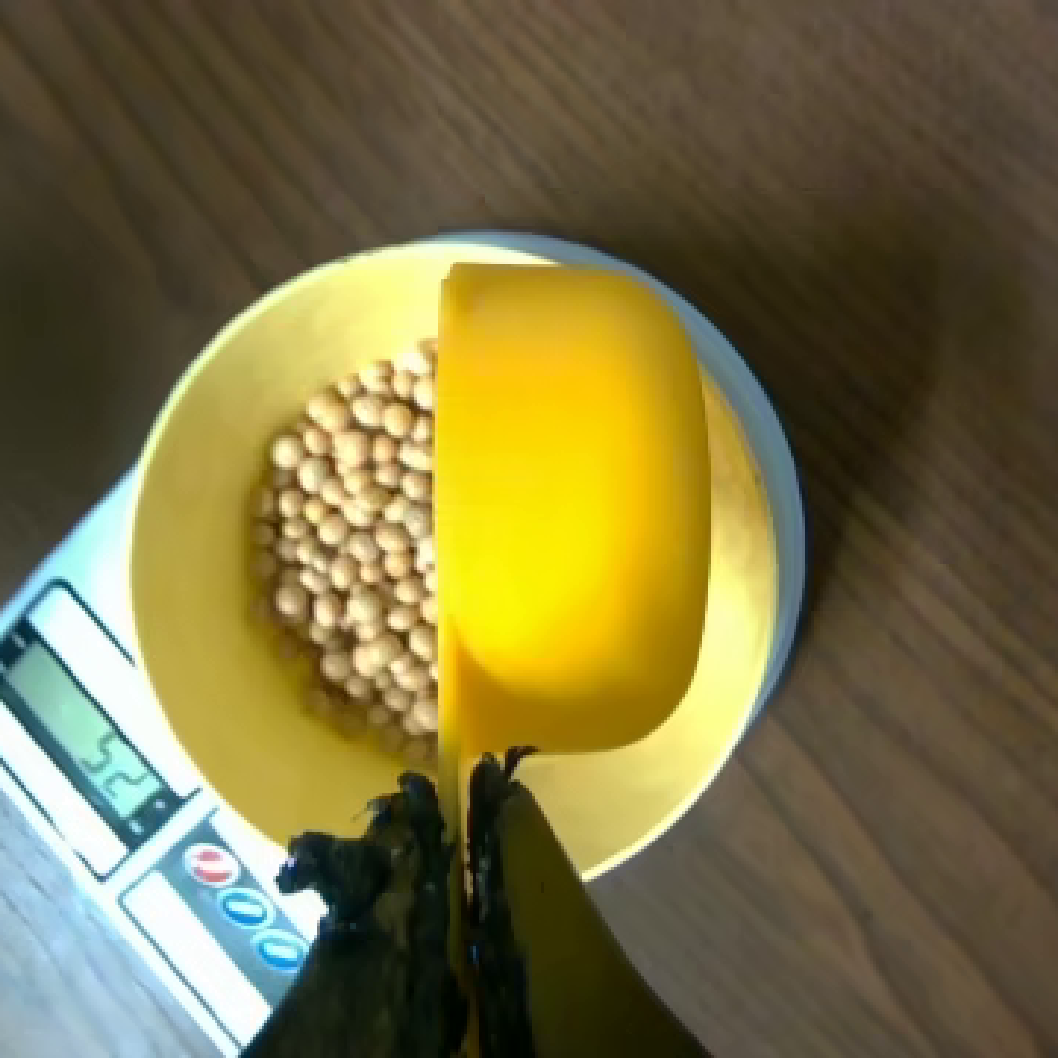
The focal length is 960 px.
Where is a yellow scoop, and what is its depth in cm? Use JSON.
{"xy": [571, 471], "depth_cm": 10.5}
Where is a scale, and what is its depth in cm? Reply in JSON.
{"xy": [48, 706], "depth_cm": 25.8}
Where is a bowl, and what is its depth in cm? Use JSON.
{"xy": [292, 774], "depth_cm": 19.3}
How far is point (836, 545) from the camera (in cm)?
23.7
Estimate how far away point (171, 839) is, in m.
0.254
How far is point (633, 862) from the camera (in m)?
0.250
